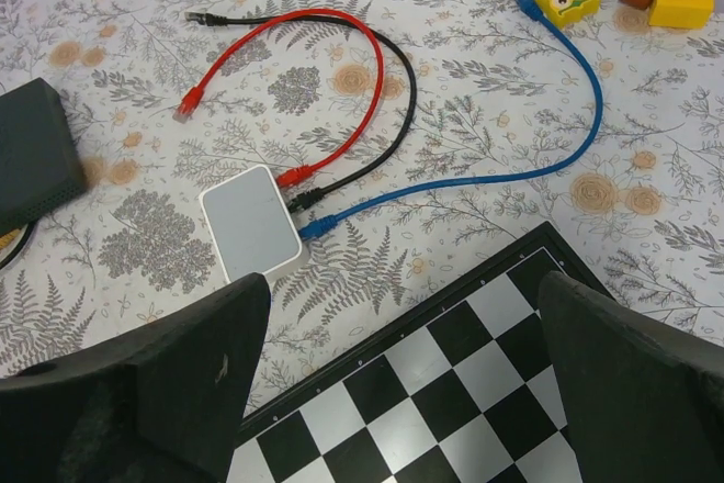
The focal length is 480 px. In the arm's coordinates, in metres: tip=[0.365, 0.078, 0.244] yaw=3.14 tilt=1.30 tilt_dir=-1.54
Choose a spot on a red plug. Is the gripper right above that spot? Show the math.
Red plug: at (193, 98)
Going straight down, the gripper lands at: (442, 368)
Gap right in the picture ≈ -0.252 m
Gap up in the picture ≈ 0.282 m
Picture right, in the arm's axes = (cos(yaw), sin(yaw)) = (cos(3.14), sin(3.14)) = (-1.000, 0.002)
Picture up, in the arm's axes = (-sin(yaw), cos(yaw)) = (-0.002, -1.000)
Move = gap right × picture right + gap up × picture up = -0.252 × (-1.000, 0.002) + 0.282 × (-0.002, -1.000) = (0.251, -0.283) m
New position = tip + move = (0.365, 0.078) + (0.251, -0.283) = (0.616, -0.205) m
Length of the move = √(0.251² + (-0.283)²) = 0.378 m
Lined up (within 0.02 m)? 0.378 ≥ 0.02, so no
